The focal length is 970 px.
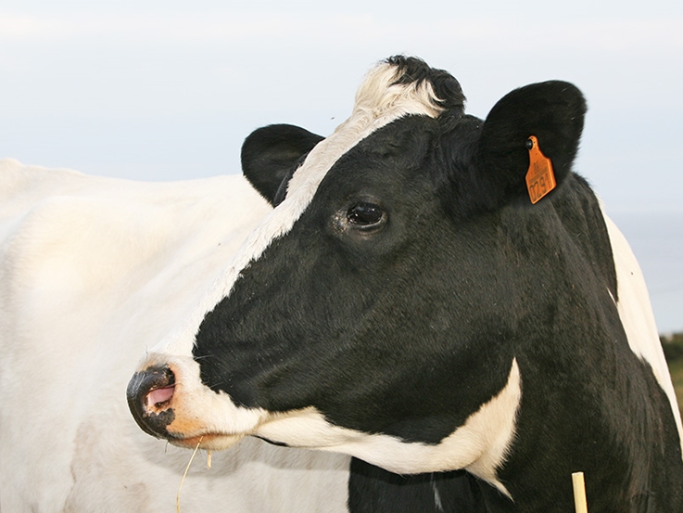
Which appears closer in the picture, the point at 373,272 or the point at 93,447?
the point at 373,272

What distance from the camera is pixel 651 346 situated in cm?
364

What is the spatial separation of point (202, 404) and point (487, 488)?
0.98 meters

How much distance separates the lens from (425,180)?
277cm

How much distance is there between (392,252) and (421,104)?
1.83ft

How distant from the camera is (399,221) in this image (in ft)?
8.87

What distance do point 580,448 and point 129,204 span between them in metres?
3.32

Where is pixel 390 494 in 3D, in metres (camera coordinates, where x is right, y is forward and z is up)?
(0.16, 3.24, -0.79)

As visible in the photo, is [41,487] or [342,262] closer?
[342,262]

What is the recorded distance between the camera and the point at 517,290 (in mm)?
2789

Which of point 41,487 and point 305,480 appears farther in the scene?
point 41,487

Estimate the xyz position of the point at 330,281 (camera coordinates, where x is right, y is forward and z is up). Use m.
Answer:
(-0.03, 2.69, -0.07)

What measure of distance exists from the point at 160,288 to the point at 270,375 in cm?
223

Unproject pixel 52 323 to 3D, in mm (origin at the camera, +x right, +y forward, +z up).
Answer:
(-1483, 5002, -342)

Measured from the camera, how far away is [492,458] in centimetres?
289

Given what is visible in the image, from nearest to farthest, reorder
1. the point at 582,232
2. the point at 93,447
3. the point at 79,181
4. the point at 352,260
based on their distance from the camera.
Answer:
1. the point at 352,260
2. the point at 582,232
3. the point at 93,447
4. the point at 79,181

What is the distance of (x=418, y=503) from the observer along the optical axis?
10.4 ft

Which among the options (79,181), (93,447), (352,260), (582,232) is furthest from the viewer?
(79,181)

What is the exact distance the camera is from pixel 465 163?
2.77 m

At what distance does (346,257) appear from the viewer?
2.70 metres

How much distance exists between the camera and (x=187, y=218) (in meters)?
5.21

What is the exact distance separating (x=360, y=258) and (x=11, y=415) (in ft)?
9.58

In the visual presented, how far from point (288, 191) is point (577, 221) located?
3.23 feet
